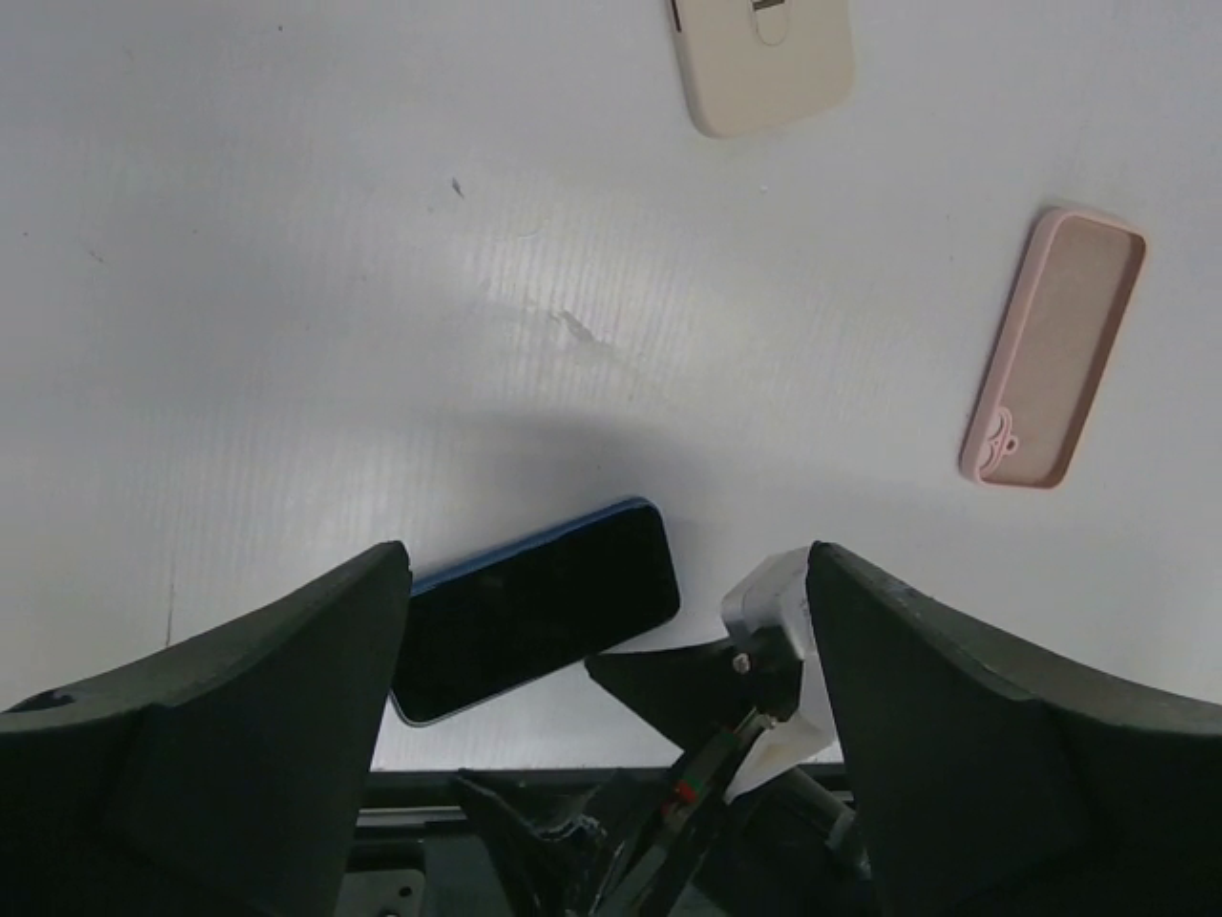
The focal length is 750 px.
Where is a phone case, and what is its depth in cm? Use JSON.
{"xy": [1083, 258], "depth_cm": 39.2}
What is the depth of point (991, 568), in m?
0.445
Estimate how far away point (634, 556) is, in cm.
36.0
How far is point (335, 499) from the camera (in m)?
0.313
